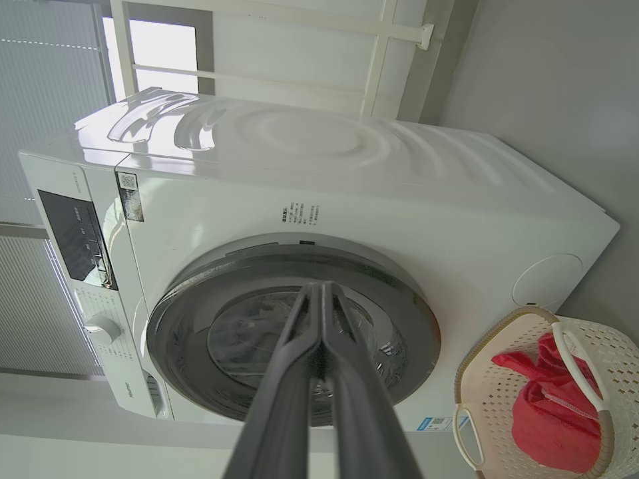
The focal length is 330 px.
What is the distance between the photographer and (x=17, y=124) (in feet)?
3.781

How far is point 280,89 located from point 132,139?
2.706 ft

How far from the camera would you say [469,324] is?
0.544 meters

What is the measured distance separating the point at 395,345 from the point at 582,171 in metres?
0.425

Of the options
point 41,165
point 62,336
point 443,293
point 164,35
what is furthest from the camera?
point 62,336

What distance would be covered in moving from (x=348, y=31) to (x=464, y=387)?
42.78 inches

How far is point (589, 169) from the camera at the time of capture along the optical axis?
533 mm

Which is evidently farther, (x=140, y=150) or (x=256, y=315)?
(x=256, y=315)

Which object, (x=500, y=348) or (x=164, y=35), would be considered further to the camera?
(x=164, y=35)

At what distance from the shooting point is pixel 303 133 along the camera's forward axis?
0.567 meters

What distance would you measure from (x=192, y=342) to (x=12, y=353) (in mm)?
2045

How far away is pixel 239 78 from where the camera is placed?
1.113m

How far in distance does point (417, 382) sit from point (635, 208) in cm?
41.7

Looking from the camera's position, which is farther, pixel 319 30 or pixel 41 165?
pixel 319 30

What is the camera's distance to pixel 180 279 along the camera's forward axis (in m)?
0.433

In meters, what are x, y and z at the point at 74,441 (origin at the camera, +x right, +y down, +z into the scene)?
(-1.254, 1.036, 1.574)

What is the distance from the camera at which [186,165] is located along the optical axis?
1.337 ft

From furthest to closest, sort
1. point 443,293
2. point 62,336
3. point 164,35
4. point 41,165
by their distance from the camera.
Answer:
1. point 62,336
2. point 164,35
3. point 443,293
4. point 41,165

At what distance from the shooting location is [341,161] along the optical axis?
0.486m

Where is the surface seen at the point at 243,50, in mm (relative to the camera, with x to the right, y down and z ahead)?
(-262, -644, 1089)

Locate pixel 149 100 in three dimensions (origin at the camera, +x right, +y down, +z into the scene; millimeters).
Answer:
(-336, -273, 618)

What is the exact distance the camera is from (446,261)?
1.534ft
